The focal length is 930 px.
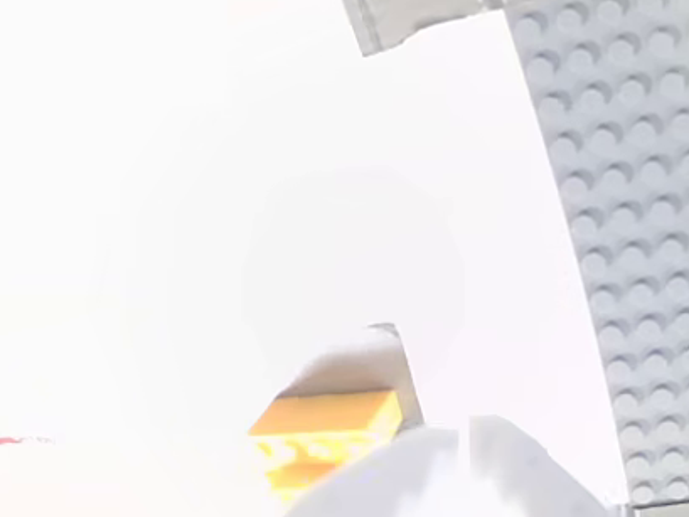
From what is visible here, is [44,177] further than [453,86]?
Yes

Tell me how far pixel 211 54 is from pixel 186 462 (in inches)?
4.28

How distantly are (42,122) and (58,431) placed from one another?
0.306 ft

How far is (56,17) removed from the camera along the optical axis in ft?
0.674

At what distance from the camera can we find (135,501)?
0.829 feet

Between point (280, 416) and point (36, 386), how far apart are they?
3.41 inches

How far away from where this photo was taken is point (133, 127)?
20.8 centimetres

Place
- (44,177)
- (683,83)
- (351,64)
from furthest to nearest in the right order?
1. (44,177)
2. (351,64)
3. (683,83)

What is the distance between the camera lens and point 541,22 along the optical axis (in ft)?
0.543

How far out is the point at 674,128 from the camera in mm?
162

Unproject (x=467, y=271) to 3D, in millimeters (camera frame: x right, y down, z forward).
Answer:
(25, 3, 190)

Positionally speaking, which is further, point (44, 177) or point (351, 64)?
point (44, 177)

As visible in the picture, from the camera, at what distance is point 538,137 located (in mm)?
174

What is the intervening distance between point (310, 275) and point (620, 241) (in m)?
0.068

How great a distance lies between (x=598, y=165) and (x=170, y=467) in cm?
14.0

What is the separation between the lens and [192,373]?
22.7cm

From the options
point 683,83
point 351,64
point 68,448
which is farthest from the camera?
point 68,448

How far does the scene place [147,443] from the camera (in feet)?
0.795

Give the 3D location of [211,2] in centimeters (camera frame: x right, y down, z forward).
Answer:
(-2.9, -5.5, 19.0)

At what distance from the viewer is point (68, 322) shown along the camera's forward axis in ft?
0.779

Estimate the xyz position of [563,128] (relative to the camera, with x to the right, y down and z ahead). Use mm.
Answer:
(42, -25, 172)

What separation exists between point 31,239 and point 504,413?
12.9 cm

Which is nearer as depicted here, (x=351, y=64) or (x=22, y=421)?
(x=351, y=64)
